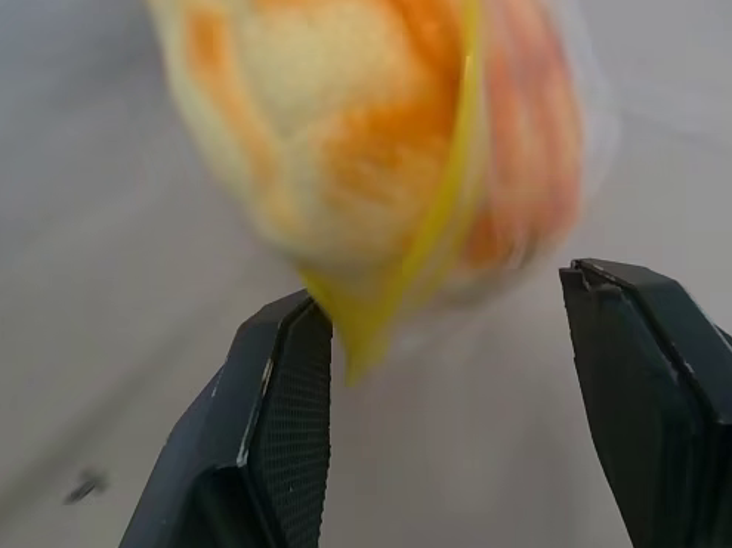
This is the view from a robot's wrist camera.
estimated depth of the surface at column 349, row 182 = 66 mm
the surface at column 330, row 420 camera depth = 94 mm
Euclidean the surface at column 376, row 37–the surface at column 615, row 309 = 46 mm
